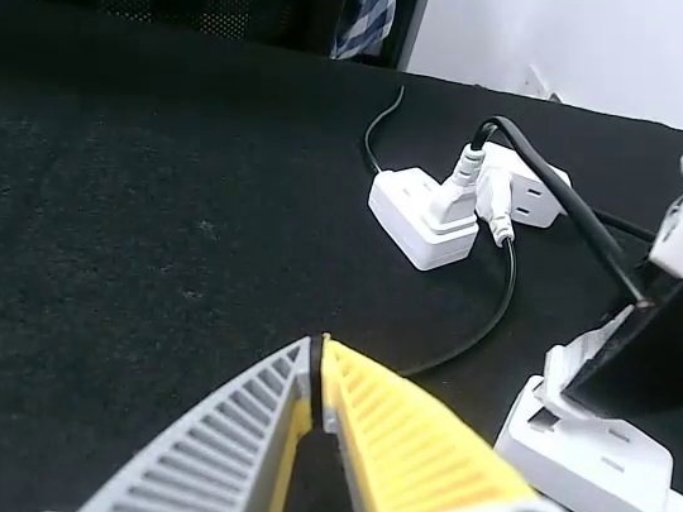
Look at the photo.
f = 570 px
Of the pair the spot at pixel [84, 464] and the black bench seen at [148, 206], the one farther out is the black bench seen at [148, 206].
